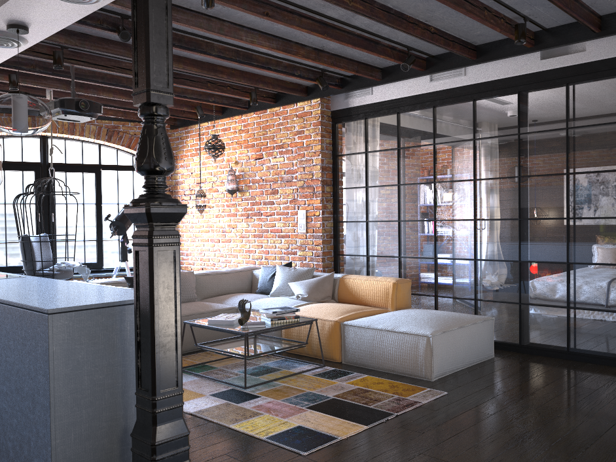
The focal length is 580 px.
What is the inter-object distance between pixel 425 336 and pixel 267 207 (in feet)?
10.9

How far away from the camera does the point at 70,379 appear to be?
8.08 ft

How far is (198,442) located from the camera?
10.3ft

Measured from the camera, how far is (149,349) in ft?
7.84

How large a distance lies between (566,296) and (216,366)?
2.99 meters

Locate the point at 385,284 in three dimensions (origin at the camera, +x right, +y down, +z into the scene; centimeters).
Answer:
(73, 51, 548)

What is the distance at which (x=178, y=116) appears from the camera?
774 centimetres

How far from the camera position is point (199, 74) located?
5984 millimetres

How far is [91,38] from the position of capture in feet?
15.5

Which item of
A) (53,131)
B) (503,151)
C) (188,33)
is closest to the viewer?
(188,33)

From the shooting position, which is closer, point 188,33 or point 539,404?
point 539,404

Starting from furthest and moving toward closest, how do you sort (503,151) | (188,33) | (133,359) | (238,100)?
(238,100) → (503,151) → (188,33) → (133,359)

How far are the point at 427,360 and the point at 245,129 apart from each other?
417cm

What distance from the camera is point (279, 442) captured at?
10.2 ft

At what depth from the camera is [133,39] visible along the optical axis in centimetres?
245

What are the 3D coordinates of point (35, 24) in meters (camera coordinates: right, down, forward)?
(-1.66, -1.26, 3.56)

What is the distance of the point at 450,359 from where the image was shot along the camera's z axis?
4418 millimetres

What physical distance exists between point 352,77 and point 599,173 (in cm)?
262

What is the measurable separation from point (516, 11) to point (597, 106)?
3.56 ft

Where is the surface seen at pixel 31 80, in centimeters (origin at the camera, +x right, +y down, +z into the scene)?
(-278, -152, 588)

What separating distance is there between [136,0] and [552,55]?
381cm

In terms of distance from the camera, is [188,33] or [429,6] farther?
[188,33]

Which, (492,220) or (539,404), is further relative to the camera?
(492,220)
